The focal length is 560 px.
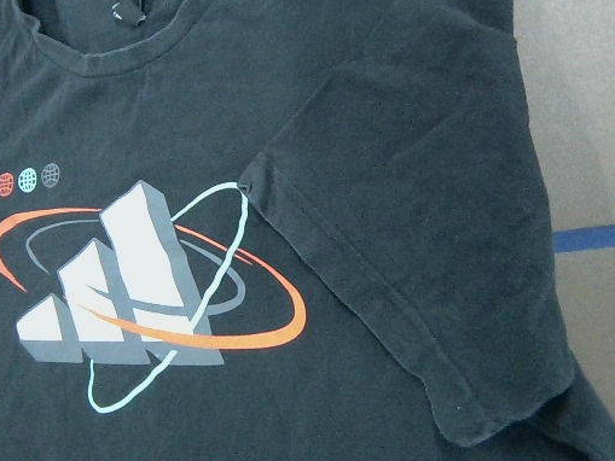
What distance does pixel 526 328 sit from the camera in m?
0.228

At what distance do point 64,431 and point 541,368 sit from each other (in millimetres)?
290

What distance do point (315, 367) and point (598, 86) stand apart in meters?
0.193

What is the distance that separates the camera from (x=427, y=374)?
257 millimetres

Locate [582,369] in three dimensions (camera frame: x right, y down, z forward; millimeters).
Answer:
(120, 61, 241)

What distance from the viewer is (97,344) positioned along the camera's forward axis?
0.356 m

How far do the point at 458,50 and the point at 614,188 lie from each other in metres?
0.097

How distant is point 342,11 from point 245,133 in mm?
88

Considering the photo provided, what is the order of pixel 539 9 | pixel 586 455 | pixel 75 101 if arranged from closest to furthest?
pixel 586 455
pixel 539 9
pixel 75 101

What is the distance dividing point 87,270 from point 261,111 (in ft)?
0.515

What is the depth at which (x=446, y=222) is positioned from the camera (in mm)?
260

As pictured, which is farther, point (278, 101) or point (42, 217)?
point (42, 217)

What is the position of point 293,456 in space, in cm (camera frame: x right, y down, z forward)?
(-0.7, 11.6, 28.8)

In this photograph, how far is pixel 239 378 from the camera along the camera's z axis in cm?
30.9

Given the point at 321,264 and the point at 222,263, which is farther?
the point at 222,263

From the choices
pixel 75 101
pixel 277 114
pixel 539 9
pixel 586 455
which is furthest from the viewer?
pixel 75 101

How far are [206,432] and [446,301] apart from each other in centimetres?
15.6

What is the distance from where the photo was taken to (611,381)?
23.6 cm

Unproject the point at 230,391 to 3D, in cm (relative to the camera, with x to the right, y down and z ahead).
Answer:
(-4.3, 8.9, 31.1)

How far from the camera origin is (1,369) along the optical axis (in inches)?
15.28

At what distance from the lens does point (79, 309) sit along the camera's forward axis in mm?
368

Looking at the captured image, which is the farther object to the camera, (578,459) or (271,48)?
(271,48)

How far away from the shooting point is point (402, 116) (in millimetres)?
283
